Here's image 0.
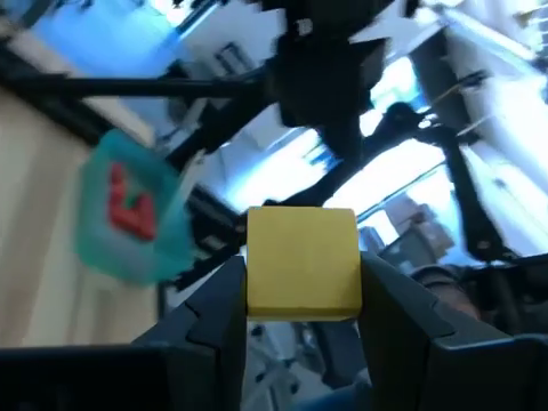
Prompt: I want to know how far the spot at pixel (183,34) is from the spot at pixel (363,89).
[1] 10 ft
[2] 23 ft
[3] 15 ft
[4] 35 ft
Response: 3

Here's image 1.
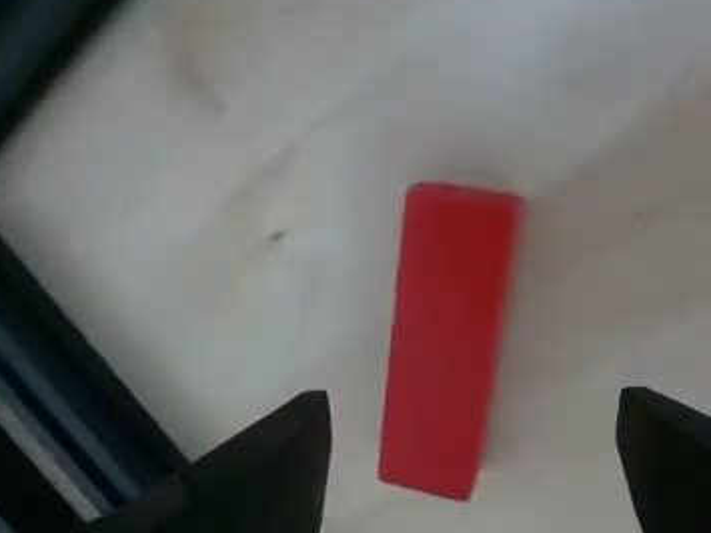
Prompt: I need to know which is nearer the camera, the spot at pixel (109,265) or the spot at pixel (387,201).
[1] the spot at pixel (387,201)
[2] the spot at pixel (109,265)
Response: 1

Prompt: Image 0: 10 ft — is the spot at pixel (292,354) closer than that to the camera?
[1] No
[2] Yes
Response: 2

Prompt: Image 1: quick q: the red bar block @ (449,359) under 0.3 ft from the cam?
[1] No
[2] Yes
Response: 1

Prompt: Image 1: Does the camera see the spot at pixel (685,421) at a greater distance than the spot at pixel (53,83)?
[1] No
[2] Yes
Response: 1

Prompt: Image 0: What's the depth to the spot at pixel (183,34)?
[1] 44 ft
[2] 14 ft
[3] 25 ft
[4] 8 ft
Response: 2

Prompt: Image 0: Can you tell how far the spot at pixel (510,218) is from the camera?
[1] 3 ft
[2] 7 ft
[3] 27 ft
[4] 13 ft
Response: 4

